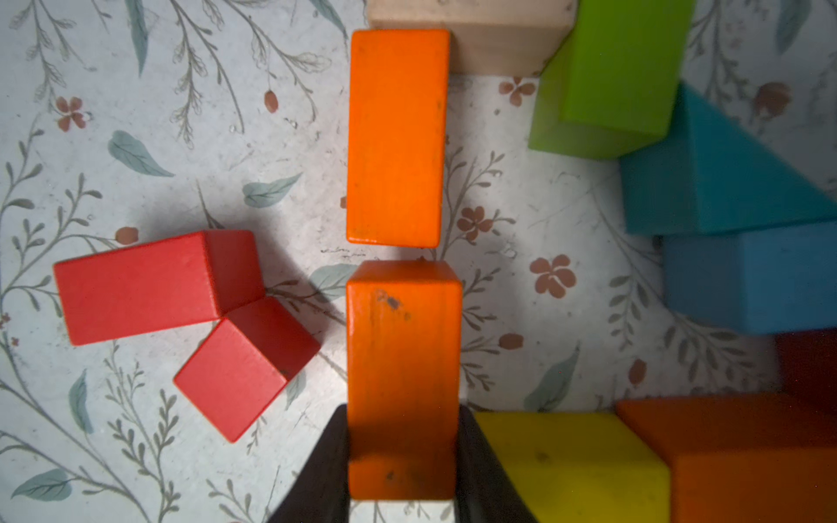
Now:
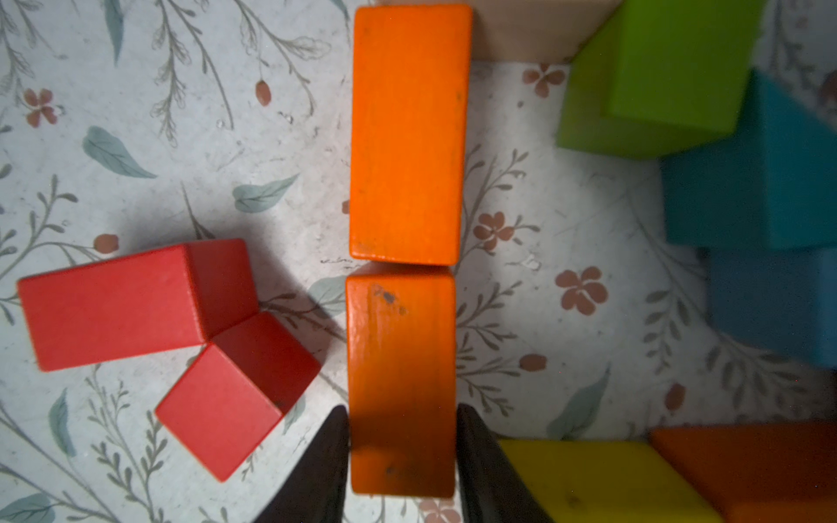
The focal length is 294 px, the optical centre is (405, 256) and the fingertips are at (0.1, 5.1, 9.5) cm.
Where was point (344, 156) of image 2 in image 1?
[342, 157]
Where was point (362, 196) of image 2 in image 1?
[357, 189]
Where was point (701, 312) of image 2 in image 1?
[658, 295]
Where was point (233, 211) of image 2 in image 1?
[243, 206]
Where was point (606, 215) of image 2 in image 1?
[573, 209]
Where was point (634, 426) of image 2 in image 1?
[602, 398]
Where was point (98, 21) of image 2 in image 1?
[125, 38]
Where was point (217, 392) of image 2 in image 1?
[229, 361]
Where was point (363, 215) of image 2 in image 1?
[358, 205]
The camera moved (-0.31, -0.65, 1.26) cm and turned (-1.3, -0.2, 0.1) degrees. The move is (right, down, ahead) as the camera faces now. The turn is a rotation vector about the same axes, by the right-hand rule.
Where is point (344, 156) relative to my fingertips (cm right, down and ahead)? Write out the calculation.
In image 1: (342, 157)
Lens distortion: small
Without the rotation = (342, 157) rotated by (1.3, 0.2, -0.1) degrees = (342, 150)
Disparity in y = 150 − 156 = -6 px, too small to triangulate
Depth by eye ≈ 10.4 cm
Right of the camera ≈ -2.2 cm
Down from the camera ≈ -3.3 cm
Offset = (right, down, depth) − fingertips = (-2.2, -3.3, 10.4) − (0.1, 5.1, 9.5) = (-2.3, -8.4, 0.9) cm
Between the fingers? no
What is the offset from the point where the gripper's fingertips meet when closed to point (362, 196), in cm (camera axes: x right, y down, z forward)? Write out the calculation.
In image 1: (357, 189)
Lens distortion: small, but non-square pixels can throw off triangulation
Depth by eye ≈ 7.6 cm
Right of the camera = (x − centre x) × depth / focal length = (362 − 405) × 7.6 / 294 = -1.1 cm
Down from the camera = (y − centre y) × depth / focal length = (196 − 256) × 7.6 / 294 = -1.6 cm
Offset = (right, down, depth) − fingertips = (-1.1, -1.6, 7.6) − (0.1, 5.1, 9.5) = (-1.2, -6.7, -1.9) cm
Between the fingers? no
